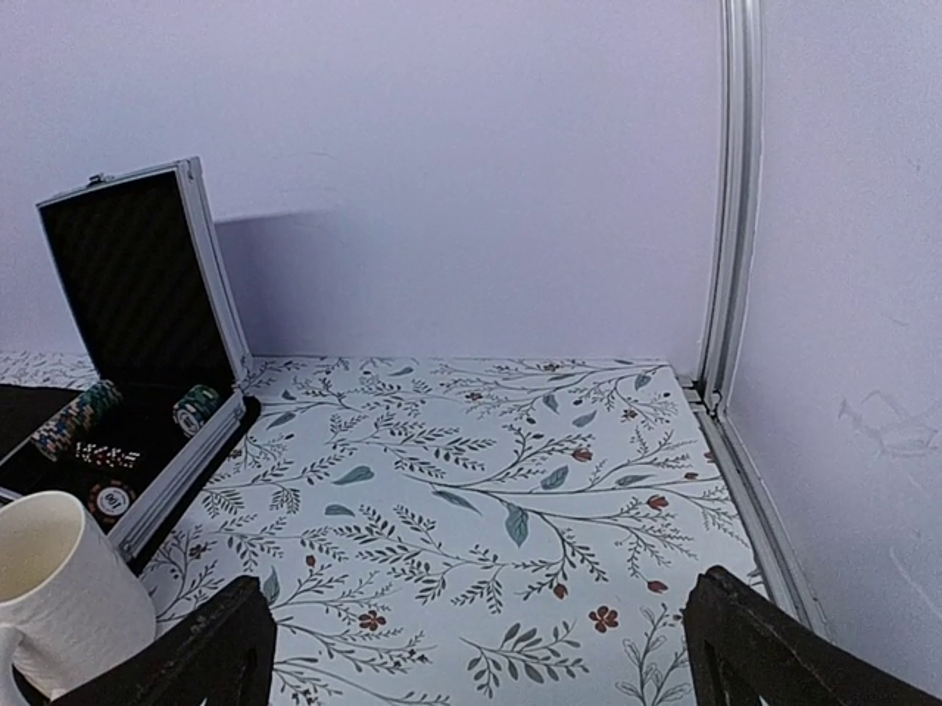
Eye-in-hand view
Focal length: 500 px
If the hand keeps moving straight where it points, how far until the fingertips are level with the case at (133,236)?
31.5cm.
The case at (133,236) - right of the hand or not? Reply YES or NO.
NO.
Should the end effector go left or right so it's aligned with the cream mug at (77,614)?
Left.
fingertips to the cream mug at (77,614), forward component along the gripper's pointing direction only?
3.4cm.
